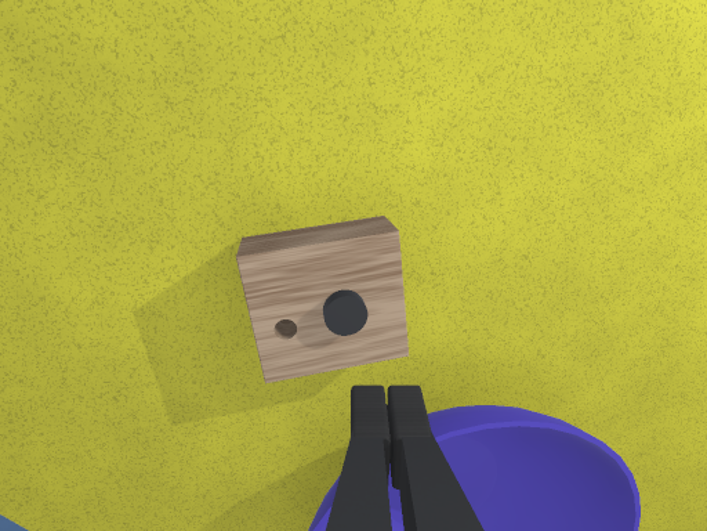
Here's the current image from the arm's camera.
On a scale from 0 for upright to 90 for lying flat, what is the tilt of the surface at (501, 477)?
Roughly 81 deg.
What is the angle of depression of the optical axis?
Roughly 68 deg.
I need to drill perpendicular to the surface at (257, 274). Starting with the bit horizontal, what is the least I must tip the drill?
Roughly 90 deg.
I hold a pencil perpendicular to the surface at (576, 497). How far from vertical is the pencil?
Roughly 52 deg.
